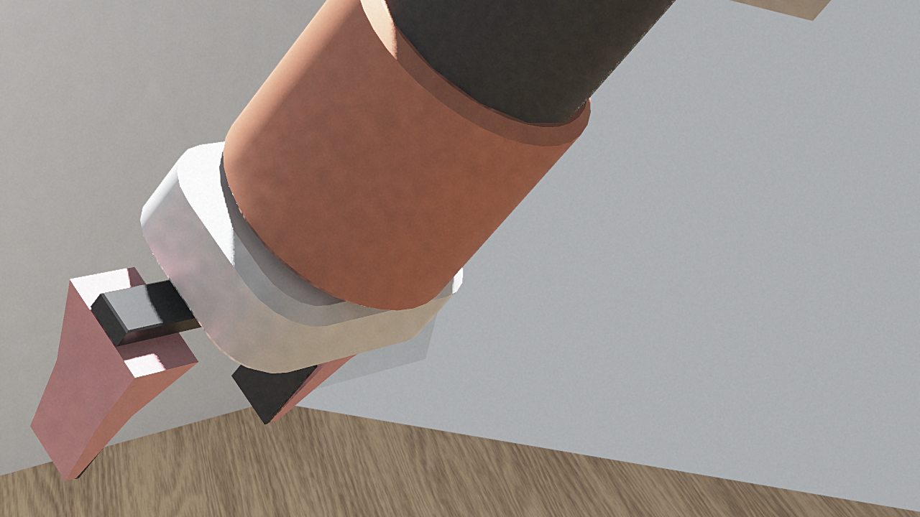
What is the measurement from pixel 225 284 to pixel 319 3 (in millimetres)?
3653

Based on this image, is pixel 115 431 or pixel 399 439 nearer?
pixel 115 431

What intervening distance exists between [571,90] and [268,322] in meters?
0.089

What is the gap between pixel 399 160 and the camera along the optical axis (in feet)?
1.562

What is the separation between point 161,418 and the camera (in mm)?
4127

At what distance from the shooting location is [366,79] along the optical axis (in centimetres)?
47.2

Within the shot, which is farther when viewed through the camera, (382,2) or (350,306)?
(350,306)

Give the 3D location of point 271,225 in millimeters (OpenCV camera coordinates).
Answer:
(-43, -8, 496)

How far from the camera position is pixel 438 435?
4.516 m

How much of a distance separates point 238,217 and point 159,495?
3.397 m

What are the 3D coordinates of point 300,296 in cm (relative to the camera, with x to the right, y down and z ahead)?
(-3.7, 0.9, 49.8)

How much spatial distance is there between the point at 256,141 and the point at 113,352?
59 mm

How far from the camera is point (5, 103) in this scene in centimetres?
342.7

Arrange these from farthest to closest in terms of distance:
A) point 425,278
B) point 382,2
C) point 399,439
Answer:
point 399,439, point 425,278, point 382,2

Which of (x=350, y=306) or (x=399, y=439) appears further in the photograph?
(x=399, y=439)

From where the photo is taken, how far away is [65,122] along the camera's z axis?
3572 mm

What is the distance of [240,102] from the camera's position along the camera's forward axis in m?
3.995

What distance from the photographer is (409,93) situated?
0.468 meters

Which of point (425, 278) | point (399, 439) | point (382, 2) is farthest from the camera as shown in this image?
point (399, 439)

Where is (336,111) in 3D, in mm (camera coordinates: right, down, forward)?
(-27, -33, 479)

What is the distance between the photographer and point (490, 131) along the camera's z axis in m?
0.470

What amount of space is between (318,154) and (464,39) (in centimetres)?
4.6

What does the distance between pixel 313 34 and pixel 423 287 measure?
0.215ft
